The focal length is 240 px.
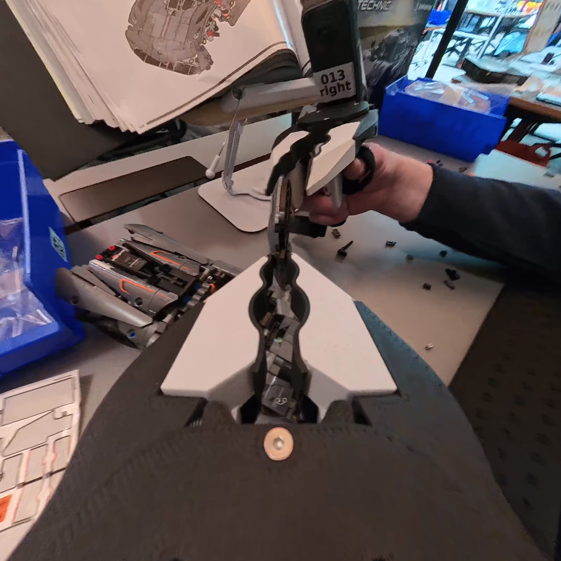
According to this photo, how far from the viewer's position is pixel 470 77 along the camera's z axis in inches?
55.06

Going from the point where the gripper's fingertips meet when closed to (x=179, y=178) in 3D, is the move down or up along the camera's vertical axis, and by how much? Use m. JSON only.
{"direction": "up", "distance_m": 0.187}

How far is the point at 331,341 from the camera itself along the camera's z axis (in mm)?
77

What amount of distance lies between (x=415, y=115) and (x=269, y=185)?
0.639m

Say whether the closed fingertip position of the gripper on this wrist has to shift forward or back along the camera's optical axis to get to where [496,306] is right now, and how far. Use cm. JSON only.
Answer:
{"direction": "forward", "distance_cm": 17.2}

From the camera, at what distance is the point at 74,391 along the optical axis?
224 millimetres

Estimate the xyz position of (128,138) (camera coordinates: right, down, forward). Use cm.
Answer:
(-14.8, -13.8, 22.8)

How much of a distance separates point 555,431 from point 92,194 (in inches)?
27.09

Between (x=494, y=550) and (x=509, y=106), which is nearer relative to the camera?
(x=494, y=550)

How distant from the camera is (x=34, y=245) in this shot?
22.8cm

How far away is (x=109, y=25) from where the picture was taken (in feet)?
0.674

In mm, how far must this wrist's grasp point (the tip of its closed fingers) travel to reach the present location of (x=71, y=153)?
222

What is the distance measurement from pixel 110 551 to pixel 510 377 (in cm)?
35.2

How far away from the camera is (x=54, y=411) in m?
0.216

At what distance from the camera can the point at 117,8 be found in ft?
0.681

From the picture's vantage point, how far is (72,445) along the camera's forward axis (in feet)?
0.667

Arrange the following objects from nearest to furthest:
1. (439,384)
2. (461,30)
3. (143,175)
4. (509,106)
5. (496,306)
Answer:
(439,384) → (496,306) → (143,175) → (509,106) → (461,30)

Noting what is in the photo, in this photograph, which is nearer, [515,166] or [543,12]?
[515,166]

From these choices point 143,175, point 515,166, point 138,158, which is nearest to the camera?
point 143,175

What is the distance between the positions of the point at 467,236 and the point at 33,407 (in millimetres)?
525

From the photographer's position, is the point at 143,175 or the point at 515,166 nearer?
the point at 143,175

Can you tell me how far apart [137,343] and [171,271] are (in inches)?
3.03

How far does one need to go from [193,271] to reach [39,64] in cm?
21.2

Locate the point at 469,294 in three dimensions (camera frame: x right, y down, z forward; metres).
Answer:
(0.276, 0.020, 0.343)

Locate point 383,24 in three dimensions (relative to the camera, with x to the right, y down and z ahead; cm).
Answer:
(23.2, -57.8, 53.0)

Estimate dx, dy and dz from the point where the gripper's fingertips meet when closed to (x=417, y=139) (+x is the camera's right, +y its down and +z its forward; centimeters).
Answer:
(36.8, -36.2, 47.8)

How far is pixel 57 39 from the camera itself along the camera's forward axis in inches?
7.57
